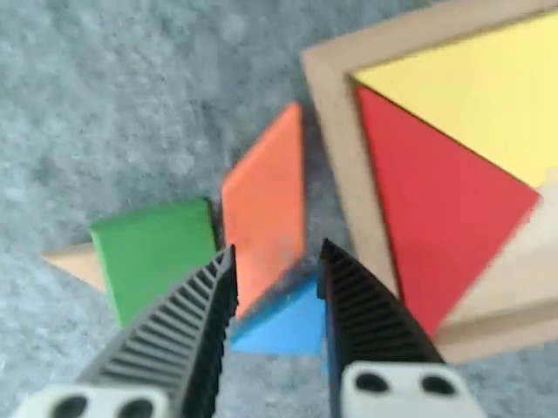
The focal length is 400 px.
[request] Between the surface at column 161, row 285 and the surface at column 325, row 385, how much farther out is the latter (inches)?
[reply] 1.3 in
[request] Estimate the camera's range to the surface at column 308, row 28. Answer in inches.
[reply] 4.3 in
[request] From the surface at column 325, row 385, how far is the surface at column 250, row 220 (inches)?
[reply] 3.1 in
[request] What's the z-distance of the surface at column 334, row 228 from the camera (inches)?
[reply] 5.1 in
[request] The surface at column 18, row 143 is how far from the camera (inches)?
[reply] 4.7 in
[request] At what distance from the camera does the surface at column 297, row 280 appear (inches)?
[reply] 5.4 in
